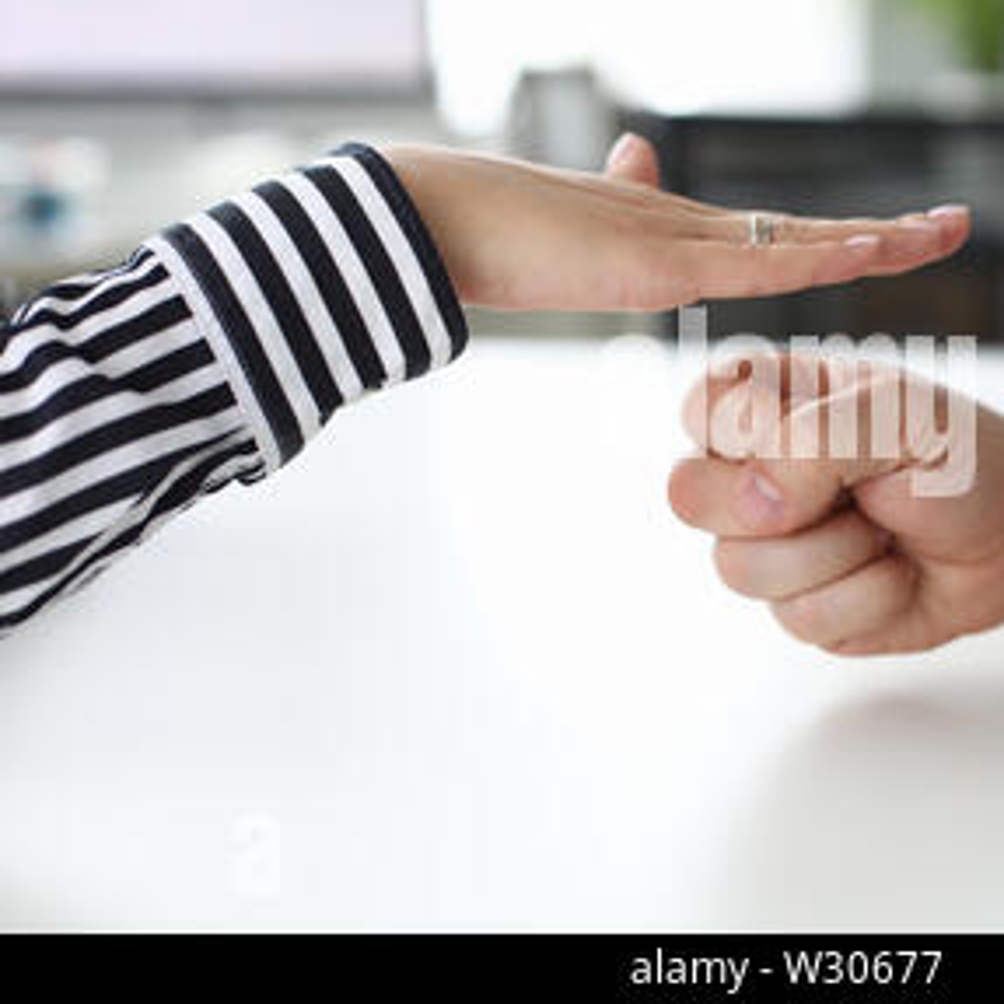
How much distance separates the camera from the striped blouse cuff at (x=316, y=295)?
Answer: Approx. 0.821m.
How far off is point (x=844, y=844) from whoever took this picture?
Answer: Approx. 0.769m.
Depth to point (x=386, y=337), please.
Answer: Approx. 0.828m.
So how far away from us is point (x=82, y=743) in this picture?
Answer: Approx. 0.836m.
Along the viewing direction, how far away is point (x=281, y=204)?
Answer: Approx. 0.831m.
